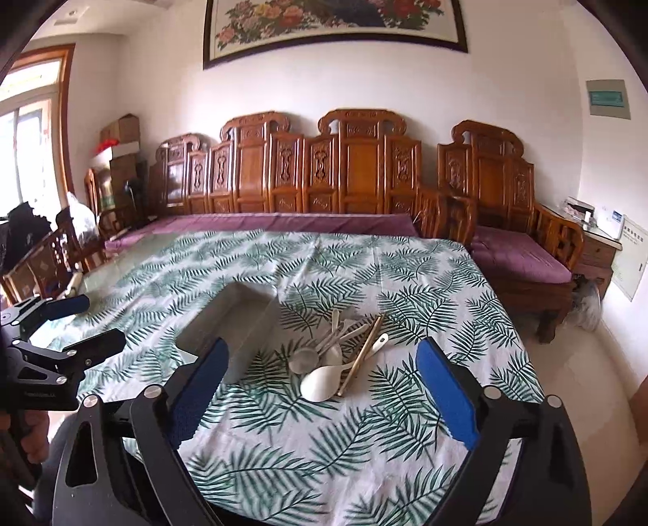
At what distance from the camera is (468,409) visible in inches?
2.65

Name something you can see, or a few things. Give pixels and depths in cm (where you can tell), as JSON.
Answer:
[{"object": "leaf-patterned tablecloth", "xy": [405, 283], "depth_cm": 56.2}, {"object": "white spoon", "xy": [322, 384], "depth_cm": 31.5}, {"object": "side cabinet", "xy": [600, 251]}, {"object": "grey rectangular tin", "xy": [239, 324], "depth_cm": 45.4}]

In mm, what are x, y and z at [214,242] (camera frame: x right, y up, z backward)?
(-383, 107, -824)

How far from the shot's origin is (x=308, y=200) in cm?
144.5

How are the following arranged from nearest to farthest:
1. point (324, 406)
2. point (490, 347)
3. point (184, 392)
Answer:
point (184, 392) < point (324, 406) < point (490, 347)

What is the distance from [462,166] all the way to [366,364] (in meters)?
1.342

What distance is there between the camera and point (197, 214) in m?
1.616

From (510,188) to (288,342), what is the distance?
5.016 ft

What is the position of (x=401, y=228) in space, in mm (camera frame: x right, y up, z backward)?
(385, 215, -1157)

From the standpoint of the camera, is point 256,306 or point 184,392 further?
point 256,306

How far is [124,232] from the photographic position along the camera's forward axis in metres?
1.361

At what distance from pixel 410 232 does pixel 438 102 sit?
863mm

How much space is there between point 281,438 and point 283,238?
25.86 inches

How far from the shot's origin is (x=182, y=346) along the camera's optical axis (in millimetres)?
355

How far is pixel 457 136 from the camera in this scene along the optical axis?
1140mm

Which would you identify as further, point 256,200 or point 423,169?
point 256,200

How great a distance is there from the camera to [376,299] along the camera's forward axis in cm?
51.8

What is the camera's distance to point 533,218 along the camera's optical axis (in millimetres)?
1091
